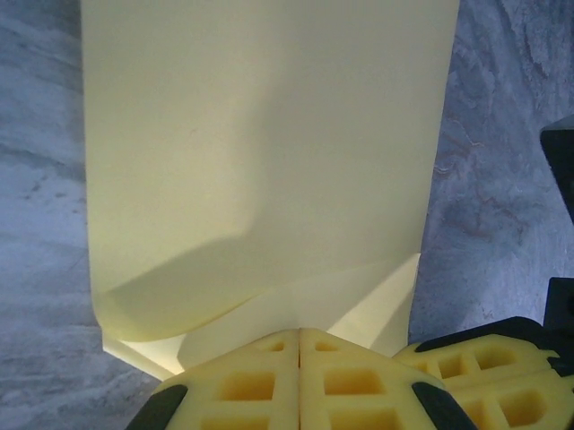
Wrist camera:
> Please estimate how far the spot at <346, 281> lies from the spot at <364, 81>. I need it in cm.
5.6 cm
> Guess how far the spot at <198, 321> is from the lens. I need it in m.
0.075 m
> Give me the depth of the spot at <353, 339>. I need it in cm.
10.8 cm
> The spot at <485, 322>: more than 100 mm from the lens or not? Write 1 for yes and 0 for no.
1
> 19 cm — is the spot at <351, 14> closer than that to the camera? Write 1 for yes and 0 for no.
1
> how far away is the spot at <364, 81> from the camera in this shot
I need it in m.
0.096 m
